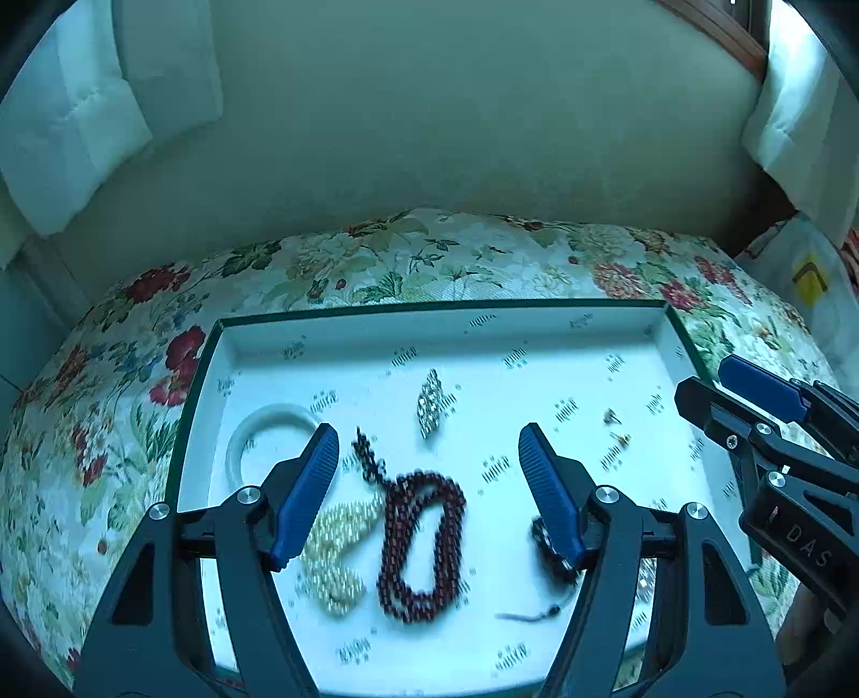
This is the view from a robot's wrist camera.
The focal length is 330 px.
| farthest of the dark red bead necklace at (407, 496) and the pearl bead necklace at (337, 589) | dark red bead necklace |
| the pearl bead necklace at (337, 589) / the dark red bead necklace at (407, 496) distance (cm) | 6.0 |
